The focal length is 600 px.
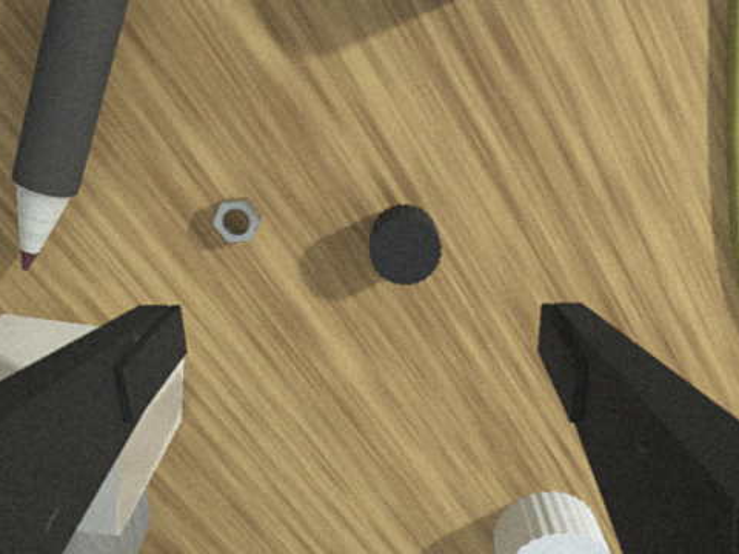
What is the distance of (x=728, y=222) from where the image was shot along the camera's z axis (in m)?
0.198

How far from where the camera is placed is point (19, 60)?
0.184 metres

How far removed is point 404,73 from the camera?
0.183 metres

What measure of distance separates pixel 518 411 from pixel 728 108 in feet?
0.409

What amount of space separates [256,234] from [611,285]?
0.123m

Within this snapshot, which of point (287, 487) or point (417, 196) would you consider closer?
point (417, 196)

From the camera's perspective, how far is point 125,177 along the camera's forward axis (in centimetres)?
19.6

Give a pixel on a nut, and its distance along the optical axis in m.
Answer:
(228, 228), 0.198 m

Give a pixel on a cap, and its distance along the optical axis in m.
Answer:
(404, 245), 0.187 m

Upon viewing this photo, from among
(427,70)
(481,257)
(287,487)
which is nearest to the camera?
(427,70)

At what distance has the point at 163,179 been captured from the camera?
196mm

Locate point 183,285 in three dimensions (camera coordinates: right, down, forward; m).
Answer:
(-0.063, 0.003, 0.210)

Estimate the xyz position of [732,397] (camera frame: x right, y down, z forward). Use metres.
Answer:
(0.137, 0.046, 0.222)

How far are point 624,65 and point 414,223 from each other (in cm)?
8.0

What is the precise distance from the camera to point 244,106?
188mm

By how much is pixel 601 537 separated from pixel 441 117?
16.8cm

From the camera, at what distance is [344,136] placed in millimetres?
190

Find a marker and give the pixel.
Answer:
(62, 113)

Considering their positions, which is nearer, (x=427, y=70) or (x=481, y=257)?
(x=427, y=70)

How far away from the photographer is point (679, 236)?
20.0cm
